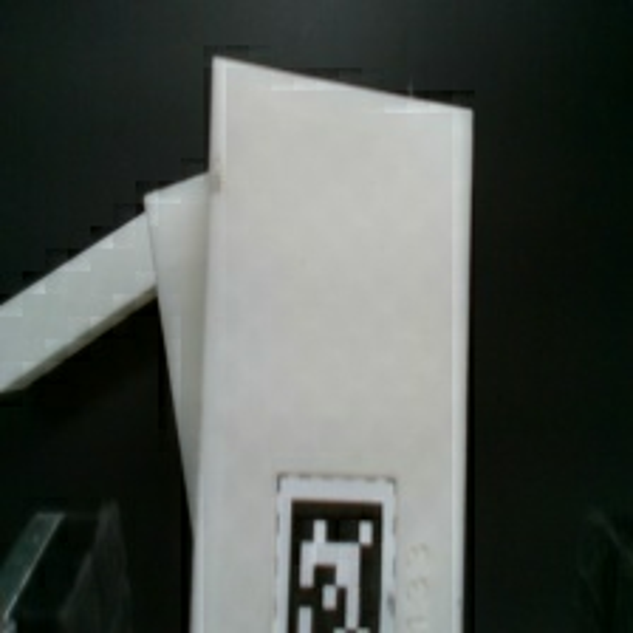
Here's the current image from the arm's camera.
1. i need the depth for the point at <385, 566>
about 0.092 m
2. How far does the camera sit from the point at <320, 589>?
about 0.090 m
3. camera to the point at <416, 111> distance pls
about 0.093 m
4. What's the depth to the point at <286, 521>?
about 0.089 m
